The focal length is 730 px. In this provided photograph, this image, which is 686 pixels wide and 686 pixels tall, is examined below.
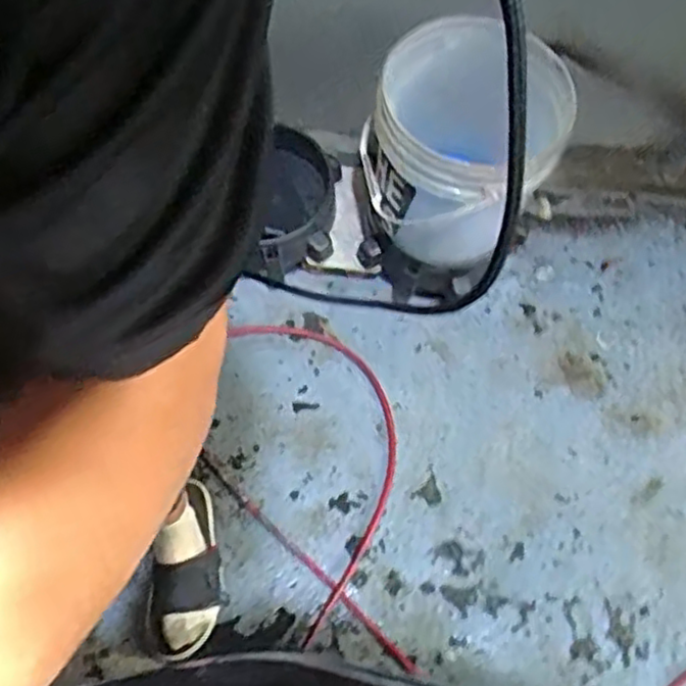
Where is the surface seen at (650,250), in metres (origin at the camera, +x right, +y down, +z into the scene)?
(0.658, -0.197, 1.550)

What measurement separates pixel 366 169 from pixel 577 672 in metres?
0.905

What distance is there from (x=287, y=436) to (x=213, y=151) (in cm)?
111.7

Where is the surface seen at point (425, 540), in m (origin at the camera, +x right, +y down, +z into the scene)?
(0.142, 0.341, 1.276)

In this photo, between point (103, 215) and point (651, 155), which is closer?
point (103, 215)

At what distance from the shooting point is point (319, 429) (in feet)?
4.457

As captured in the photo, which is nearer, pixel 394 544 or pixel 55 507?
pixel 55 507

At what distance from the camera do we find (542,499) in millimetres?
1311

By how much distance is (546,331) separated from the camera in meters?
1.457

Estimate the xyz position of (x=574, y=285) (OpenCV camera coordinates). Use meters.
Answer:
(0.475, -0.118, 1.494)

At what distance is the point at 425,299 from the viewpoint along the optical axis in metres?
1.395

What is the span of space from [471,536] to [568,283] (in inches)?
22.03

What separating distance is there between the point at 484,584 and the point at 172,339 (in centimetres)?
109.0

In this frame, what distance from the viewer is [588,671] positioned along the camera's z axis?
1193 mm

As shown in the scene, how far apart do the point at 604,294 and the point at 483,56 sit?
0.594 metres

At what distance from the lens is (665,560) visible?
4.161ft

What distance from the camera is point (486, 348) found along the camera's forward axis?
140.5 cm

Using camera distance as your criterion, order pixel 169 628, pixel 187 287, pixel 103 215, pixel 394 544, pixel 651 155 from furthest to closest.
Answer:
pixel 651 155 → pixel 394 544 → pixel 169 628 → pixel 187 287 → pixel 103 215

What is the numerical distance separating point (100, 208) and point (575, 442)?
1236 mm

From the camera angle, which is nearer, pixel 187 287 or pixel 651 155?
pixel 187 287

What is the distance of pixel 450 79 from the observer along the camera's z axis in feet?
4.053

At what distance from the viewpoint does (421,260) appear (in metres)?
1.407

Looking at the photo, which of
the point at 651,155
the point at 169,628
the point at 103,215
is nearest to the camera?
the point at 103,215
